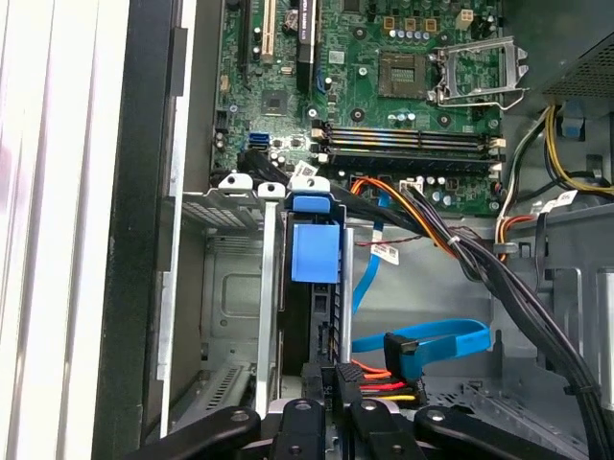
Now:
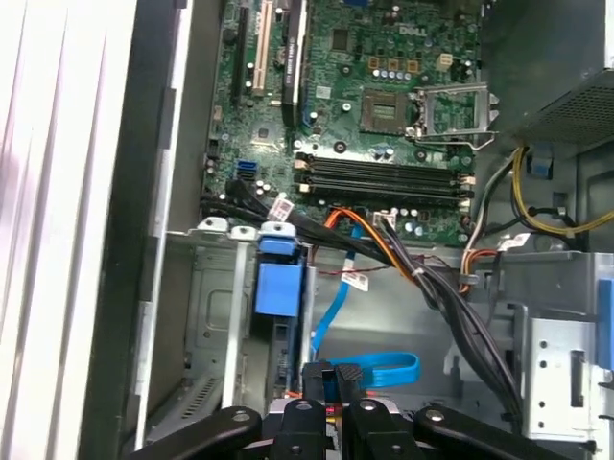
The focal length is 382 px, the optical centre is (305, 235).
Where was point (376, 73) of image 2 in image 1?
[392, 33]
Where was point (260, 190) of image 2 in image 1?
[275, 162]
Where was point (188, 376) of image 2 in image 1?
[205, 368]
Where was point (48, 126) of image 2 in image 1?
[41, 108]
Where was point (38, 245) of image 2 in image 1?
[37, 235]
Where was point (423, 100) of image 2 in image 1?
[444, 60]
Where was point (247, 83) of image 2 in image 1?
[255, 50]
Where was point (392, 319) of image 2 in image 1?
[423, 297]
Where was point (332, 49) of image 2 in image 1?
[343, 11]
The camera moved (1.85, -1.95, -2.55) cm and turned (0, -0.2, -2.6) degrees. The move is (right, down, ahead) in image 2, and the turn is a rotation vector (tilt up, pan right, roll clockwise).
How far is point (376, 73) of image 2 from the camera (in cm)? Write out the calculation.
Match in image 1: (392, 33)
Lens distortion: small
Without the rotation = (392, 33) rotated by (0, 0.2, 2.6) degrees = (402, 37)
Shift in y = 37 - 73 = -36 px
Pixels from centre = 37 - 235 = -198 px
Depth = (focal length × move down - pixels from centre × move ahead) / shift = (382 × (-1.95) - (-198) × (-2.55)) / (-36) = (-744.9 - 504.9) / (-36) = -1249.8 / (-36) = 34.7 cm
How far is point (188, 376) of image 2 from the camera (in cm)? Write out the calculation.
Match in image 1: (205, 368)
Lens distortion: small
Without the rotation = (205, 368) rotated by (0, 0.2, 2.6) degrees = (201, 363)
Shift in x = 201 - 188 = 13 px
Pixels from centre = 201 - 305 = -104 px
Depth = (focal length × move right - pixels from centre × move ahead) / shift = (382 × 1.85 - (-104) × (-2.55)) / 13 = (706.7 - 265.2) / 13 = 441.5 / 13 = 34.0 cm
